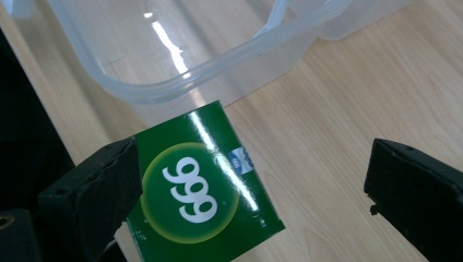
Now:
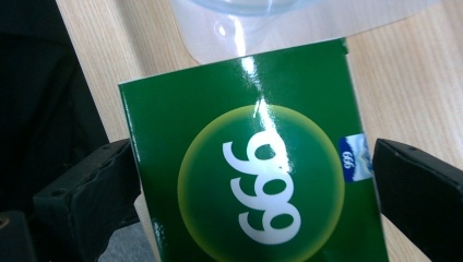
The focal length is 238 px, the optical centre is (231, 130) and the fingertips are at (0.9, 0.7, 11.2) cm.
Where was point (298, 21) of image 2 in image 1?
[212, 89]
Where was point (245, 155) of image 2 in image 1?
[176, 173]
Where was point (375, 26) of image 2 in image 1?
[267, 82]
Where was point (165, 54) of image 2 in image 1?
[128, 130]
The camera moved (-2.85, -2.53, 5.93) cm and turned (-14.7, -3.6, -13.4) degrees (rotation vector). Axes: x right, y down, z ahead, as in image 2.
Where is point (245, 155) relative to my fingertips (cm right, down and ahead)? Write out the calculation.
Same point in image 1: (176, 173)
Lens distortion: small
With the camera's turn undone = (176, 173) rotated by (14.7, 3.6, 13.4) degrees = (191, 100)
Disparity in y = 100 − 155 = -55 px
Pixels from centre = 100 − 130 = -30 px
Depth = (focal length × move down − pixels from centre × move ahead) / disparity = (238 × (-2.53) − (-30) × 5.93) / (-55) = (-602.14 − (-177.9)) / (-55) = -424.24 / (-55) = 7.7 cm
Right of the camera = (x − centre x) × depth / focal length = (245 − 231) × 7.7 / 238 = 0.5 cm
Down from the camera = (y − centre y) × depth / focal length = (155 − 130) × 7.7 / 238 = 0.8 cm
From the fingertips = (right, down, depth) − fingertips = (0.5, 0.8, 7.7) − (0.9, 0.7, 11.2) = (-0.4, 0.1, -3.5) cm
Between the fingers? maybe
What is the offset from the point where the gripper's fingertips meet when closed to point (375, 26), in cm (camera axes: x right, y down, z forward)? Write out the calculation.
Same point in image 1: (267, 82)
Lens distortion: small
With the camera's turn undone = (267, 82) rotated by (14.7, 3.6, 13.4) degrees = (305, 26)
Disparity in x = 305 − 375 = -70 px
Pixels from centre = 305 − 231 = 74 px
Depth = (focal length × move right − pixels from centre × move ahead) / disparity = (238 × (-2.85) − 74 × 5.93) / (-70) = (-678.3 − 438.82) / (-70) = -1117.12 / (-70) = 16.0 cm
Right of the camera ≈ 9.8 cm
Down from the camera ≈ -7.1 cm
From the fingertips = (right, down, depth) − fingertips = (9.8, -7.1, 16.0) − (0.9, 0.7, 11.2) = (8.9, -7.8, 4.8) cm
Between the fingers? no
